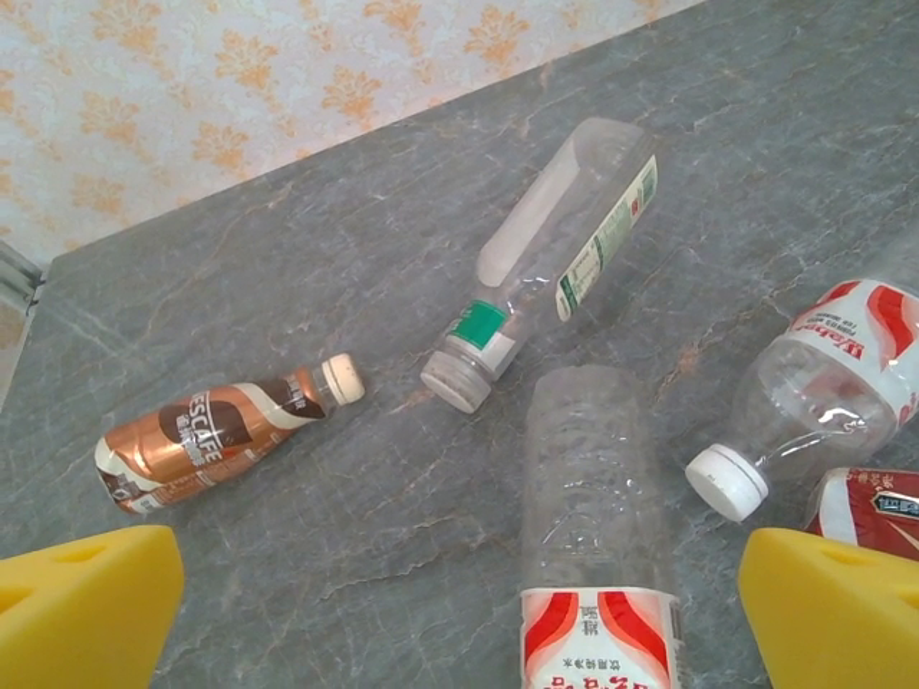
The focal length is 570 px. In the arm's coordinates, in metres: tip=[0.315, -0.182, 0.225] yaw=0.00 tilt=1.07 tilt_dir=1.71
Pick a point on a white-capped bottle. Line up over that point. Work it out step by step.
White-capped bottle: pixel (543, 259)
Where the gripper would land: (564, 654)
Offset right in the image: about 0.010 m (measured in the arm's xy plane; from this camera angle, the point appears left of the landing spot)
Offset up in the image: about 0.203 m
Image right, in the arm's axes = (cos(yaw), sin(yaw)) = (cos(0.00), sin(0.00)) = (1.000, 0.000)
Image up, in the arm's axes = (-sin(yaw), cos(yaw)) = (0.000, 1.000)
Move = offset right * image right + offset up * image up = 0.010 * (1.000, 0.000) + 0.203 * (0.000, 1.000) = (0.010, 0.203) m
Target = tip + move = (0.315, -0.182) + (0.010, 0.203) = (0.325, 0.021) m
Distance to move = sqrt(0.010^2 + 0.203^2) = 0.203 m
Lined up to begin with (within 0.02 m)? 0.203 >= 0.02, so no
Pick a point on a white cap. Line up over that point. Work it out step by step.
White cap: pixel (722, 477)
Where the gripper would land: (564, 654)
Offset right in the image: about 0.074 m
Offset up in the image: about 0.067 m
Image right, in the arm's axes = (cos(yaw), sin(yaw)) = (cos(0.00), sin(0.00)) = (1.000, 0.000)
Image up, in the arm's axes = (-sin(yaw), cos(yaw)) = (0.000, 1.000)
Move = offset right * image right + offset up * image up = 0.074 * (1.000, 0.000) + 0.067 * (0.000, 1.000) = (0.074, 0.067) m
Target = tip + move = (0.315, -0.182) + (0.074, 0.067) = (0.389, -0.115) m
Distance to move = sqrt(0.074^2 + 0.067^2) = 0.100 m
Lined up to begin with (within 0.02 m)? 0.100 >= 0.02, so no
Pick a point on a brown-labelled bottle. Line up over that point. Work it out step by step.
Brown-labelled bottle: pixel (164, 458)
Where the gripper would land: (564, 654)
Offset right in the image: about -0.227 m
Offset up in the image: about 0.110 m
Image right, in the arm's axes = (cos(yaw), sin(yaw)) = (cos(0.00), sin(0.00)) = (1.000, 0.000)
Image up, in the arm's axes = (-sin(yaw), cos(yaw)) = (0.000, 1.000)
Move = offset right * image right + offset up * image up = -0.227 * (1.000, 0.000) + 0.110 * (0.000, 1.000) = (-0.227, 0.110) m
Target = tip + move = (0.315, -0.182) + (-0.227, 0.110) = (0.088, -0.072) m
Distance to move = sqrt((-0.227)^2 + 0.110^2) = 0.252 m
Lined up to begin with (within 0.02 m)? 0.252 >= 0.02, so no
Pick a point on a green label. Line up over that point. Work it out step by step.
Green label: pixel (483, 319)
Where the gripper would land: (564, 654)
Offset right in the image: about -0.029 m
Offset up in the image: about 0.174 m
Image right, in the arm's axes = (cos(yaw), sin(yaw)) = (cos(0.00), sin(0.00)) = (1.000, 0.000)
Image up, in the arm's axes = (-sin(yaw), cos(yaw)) = (0.000, 1.000)
Move = offset right * image right + offset up * image up = -0.029 * (1.000, 0.000) + 0.174 * (0.000, 1.000) = (-0.029, 0.174) m
Target = tip + move = (0.315, -0.182) + (-0.029, 0.174) = (0.286, -0.008) m
Distance to move = sqrt((-0.029)^2 + 0.174^2) = 0.176 m
Lined up to begin with (within 0.02 m)? 0.176 >= 0.02, so no
